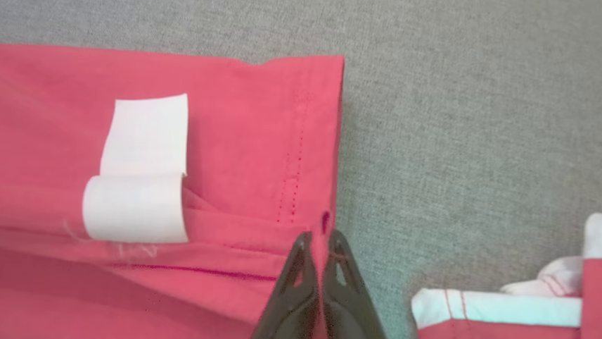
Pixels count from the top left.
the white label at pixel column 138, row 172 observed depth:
120 millimetres.
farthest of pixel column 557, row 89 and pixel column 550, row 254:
Pixel column 557, row 89.
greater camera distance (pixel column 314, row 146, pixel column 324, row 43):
Pixel column 324, row 43.
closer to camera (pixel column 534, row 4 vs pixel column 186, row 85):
Pixel column 186, row 85.
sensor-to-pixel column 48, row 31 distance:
176 millimetres.
